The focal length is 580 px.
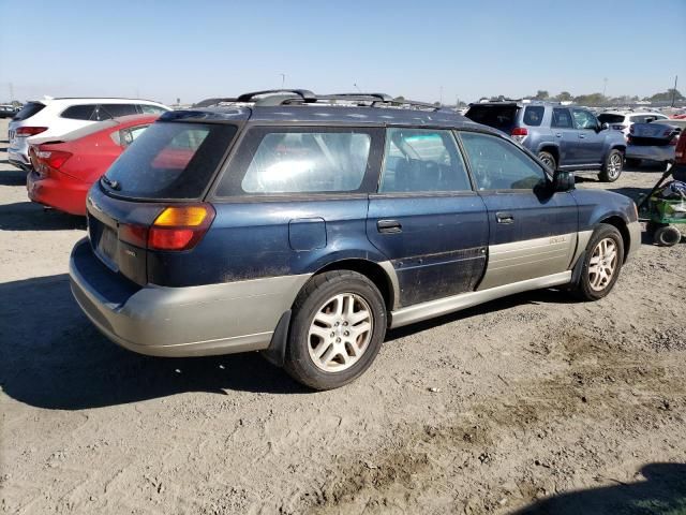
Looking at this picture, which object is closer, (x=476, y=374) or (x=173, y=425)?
(x=173, y=425)

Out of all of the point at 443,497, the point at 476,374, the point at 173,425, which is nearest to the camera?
the point at 443,497

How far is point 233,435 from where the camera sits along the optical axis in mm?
3084

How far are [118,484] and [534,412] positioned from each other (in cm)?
226

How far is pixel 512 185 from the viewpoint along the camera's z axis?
4.53 meters

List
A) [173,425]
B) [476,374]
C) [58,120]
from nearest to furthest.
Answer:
[173,425], [476,374], [58,120]

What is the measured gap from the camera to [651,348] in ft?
14.2

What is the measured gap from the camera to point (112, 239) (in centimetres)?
339

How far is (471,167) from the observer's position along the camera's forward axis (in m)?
4.29

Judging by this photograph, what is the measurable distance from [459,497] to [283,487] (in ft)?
2.63

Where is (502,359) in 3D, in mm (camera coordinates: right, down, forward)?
(1119, 720, 4082)

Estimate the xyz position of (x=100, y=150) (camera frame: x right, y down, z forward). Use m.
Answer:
(-3.05, -1.34, 7.29)

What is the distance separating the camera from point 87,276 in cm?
354

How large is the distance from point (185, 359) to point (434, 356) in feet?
5.66

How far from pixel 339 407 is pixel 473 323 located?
1738mm

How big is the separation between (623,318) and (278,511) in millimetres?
3633

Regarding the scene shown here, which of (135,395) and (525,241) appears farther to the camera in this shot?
(525,241)

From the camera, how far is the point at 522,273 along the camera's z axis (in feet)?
14.9

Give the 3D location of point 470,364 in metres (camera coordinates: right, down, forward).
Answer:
(0.87, 0.73, 3.99)

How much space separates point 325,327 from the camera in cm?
350

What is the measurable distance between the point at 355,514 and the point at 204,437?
972mm

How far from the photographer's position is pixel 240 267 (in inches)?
122

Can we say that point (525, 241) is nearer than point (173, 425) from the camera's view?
No
